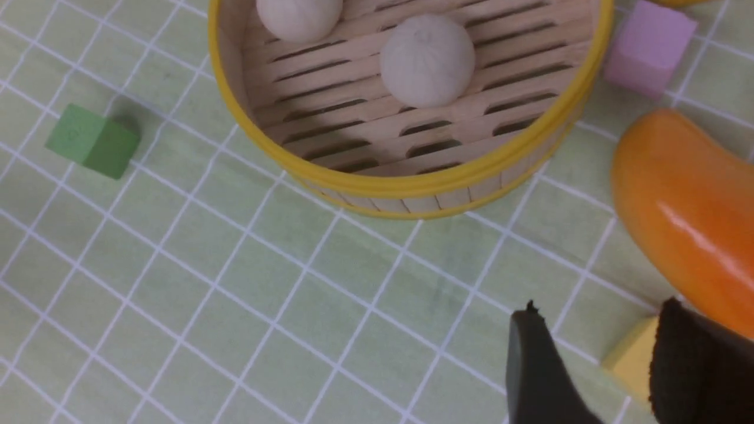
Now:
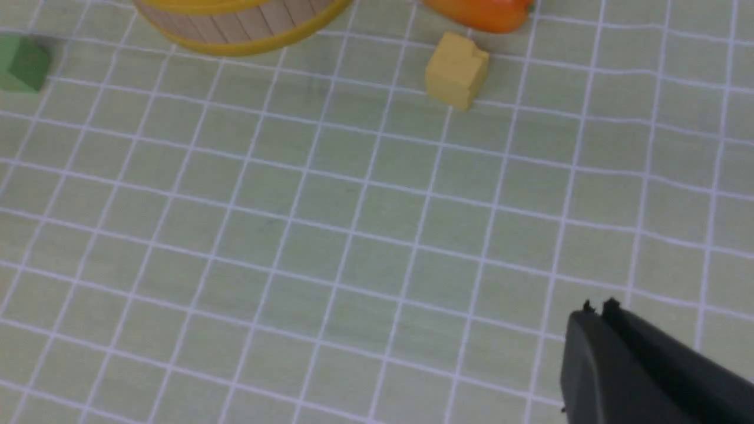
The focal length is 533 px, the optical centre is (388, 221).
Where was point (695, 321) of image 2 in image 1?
out of view
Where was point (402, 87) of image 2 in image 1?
[565, 340]
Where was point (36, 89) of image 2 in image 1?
[116, 178]
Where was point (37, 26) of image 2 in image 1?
[133, 88]
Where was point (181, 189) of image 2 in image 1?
[247, 376]
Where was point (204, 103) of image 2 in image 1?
[302, 268]
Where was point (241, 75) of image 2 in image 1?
[357, 242]
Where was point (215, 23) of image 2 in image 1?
[339, 194]
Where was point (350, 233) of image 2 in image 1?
out of view
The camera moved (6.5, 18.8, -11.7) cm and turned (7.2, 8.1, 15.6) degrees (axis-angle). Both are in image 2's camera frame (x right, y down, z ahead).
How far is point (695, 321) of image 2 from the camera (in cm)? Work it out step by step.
Same point in image 1: out of view, so can't triangulate
Estimated depth ≈ 34.7 cm
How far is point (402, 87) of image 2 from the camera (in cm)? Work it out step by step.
Same point in image 1: (565, 340)
Lens distortion: small
Corrected for the turn = (565, 340) rotated by (-7.2, -8.1, -15.6) degrees = (523, 363)
Parallax in y = 363 − 87 = 276 px
Pixels from centre = 363 − 221 = 142 px
Depth = (focal length × move down − pixels from centre × move ahead) ÷ parallax = (533 × 18.8 − 142 × (-11.7)) ÷ 276 = (10020.4 − (-1661.4)) ÷ 276 = 11681.8 ÷ 276 = 42.3 cm
